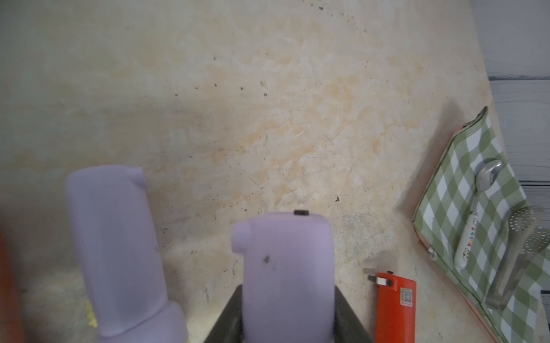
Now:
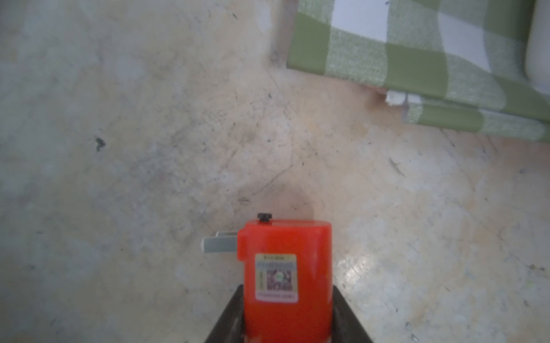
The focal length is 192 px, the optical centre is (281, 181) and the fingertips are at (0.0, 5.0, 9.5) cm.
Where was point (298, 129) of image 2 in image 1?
[395, 238]
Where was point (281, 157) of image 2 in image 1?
[388, 245]
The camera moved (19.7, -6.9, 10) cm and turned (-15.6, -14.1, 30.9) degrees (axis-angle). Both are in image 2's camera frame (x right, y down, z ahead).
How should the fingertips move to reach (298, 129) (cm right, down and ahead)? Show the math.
In image 1: (395, 238)
Lens distortion: small
With the camera's turn undone = (395, 238) rotated by (15.6, 14.1, -30.9) degrees = (472, 98)
Parallax in x = 472 − 298 = 174 px
Pixels from centre = 472 − 281 = 191 px
Depth = (focal length × move right − pixels from centre × move ahead) ÷ parallax = (192 × 19.7 − 191 × 10) ÷ 174 = (3782.4 − 1910) ÷ 174 = 1872.4 ÷ 174 = 10.8 cm
Right of the camera ≈ 0.9 cm
Down from the camera ≈ -2.7 cm
From the fingertips = (right, down, depth) − fingertips = (0.9, -2.7, 10.8) − (0.0, 5.0, 9.5) = (0.9, -7.7, 1.3) cm
Would the fingertips close on that exact spot? no
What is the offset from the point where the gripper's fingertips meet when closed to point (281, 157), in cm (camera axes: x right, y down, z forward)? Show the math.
In image 1: (388, 245)
Lens distortion: small
With the camera's turn undone = (388, 245) rotated by (15.6, 14.1, -30.9) degrees = (466, 111)
Parallax in x = 466 − 281 = 185 px
Pixels from centre = 466 − 281 = 185 px
Depth = (focal length × move right − pixels from centre × move ahead) ÷ parallax = (192 × 19.7 − 185 × 10) ÷ 185 = (3782.4 − 1850) ÷ 185 = 1932.4 ÷ 185 = 10.4 cm
Right of the camera = (x − centre x) × depth ÷ focal length = (281 − 281) × 10.4 ÷ 192 = 0.0 cm
Down from the camera = (y − centre y) × depth ÷ focal length = (157 − 181) × 10.4 ÷ 192 = -1.3 cm
From the fingertips = (right, down, depth) − fingertips = (0.0, -1.3, 10.4) − (0.0, 5.0, 9.5) = (0.0, -6.3, 0.9) cm
Would the fingertips close on that exact spot? no
